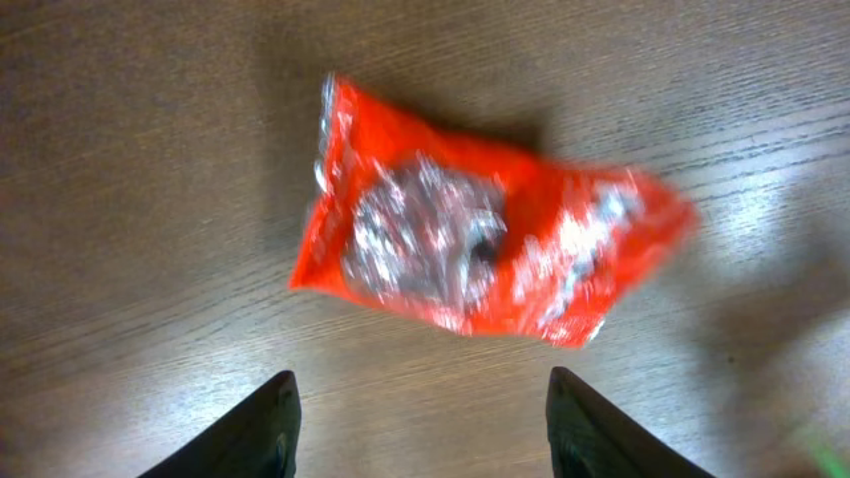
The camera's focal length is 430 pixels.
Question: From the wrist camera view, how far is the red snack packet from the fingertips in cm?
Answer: 11 cm

